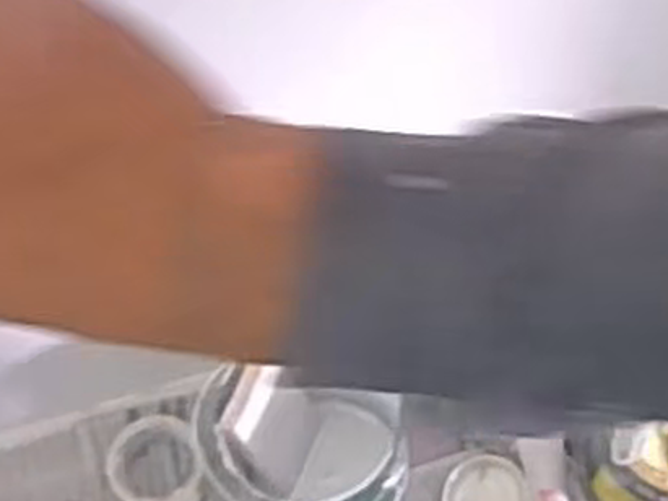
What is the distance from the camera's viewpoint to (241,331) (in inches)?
12.13

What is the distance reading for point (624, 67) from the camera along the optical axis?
0.946m

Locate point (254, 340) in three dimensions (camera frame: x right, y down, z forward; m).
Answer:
(-0.019, 0.022, 0.309)

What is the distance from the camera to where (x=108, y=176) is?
0.301 meters

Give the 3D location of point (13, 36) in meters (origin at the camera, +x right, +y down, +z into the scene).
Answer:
(-0.072, -0.048, 0.293)

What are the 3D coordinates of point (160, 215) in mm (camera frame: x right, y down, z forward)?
(-41, -8, 304)

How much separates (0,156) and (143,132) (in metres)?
0.033

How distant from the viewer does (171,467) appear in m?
1.358

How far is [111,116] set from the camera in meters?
0.300

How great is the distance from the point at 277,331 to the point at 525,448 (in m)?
1.050

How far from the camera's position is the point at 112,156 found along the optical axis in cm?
30.1

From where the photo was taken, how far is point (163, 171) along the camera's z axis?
30.4 cm

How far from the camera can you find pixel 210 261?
1.006ft

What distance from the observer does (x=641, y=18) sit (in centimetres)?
92.6
